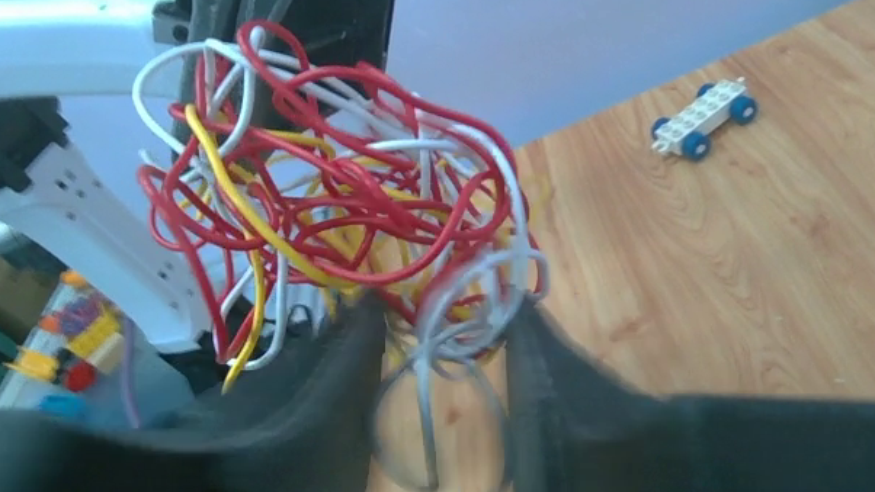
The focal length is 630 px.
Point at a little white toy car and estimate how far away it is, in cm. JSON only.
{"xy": [724, 103], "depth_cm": 63.5}
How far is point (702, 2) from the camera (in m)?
0.73
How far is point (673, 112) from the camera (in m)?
0.70
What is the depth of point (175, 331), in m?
0.53
